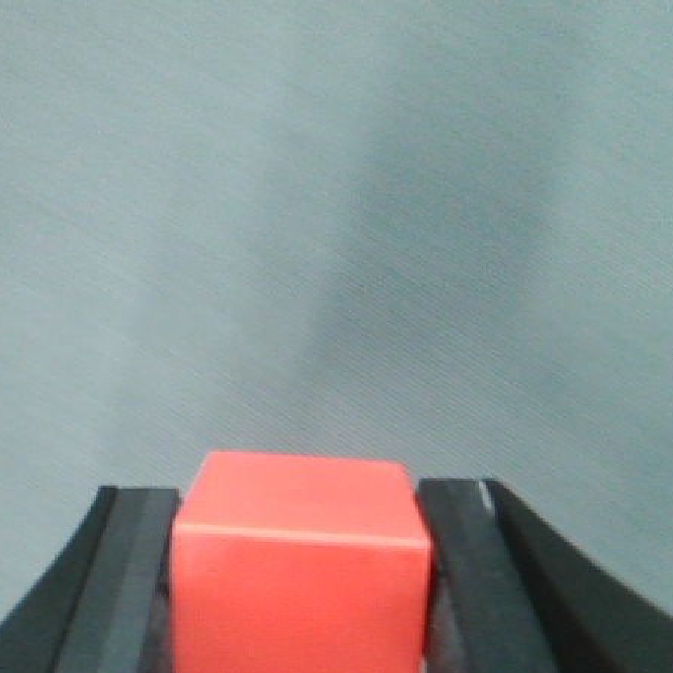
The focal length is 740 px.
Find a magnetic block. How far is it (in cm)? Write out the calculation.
Position in the image: (299, 575)
Edge pixels: (170, 584), (429, 584)
Apparent span = 429 - 170 = 259 px
Real span: about 3.4 cm
Distance = focal length * real span / apparent span = 740 * 3.4 / 259 = 9.7 cm
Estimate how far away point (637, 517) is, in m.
0.23
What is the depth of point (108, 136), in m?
0.23
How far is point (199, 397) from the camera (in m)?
0.23
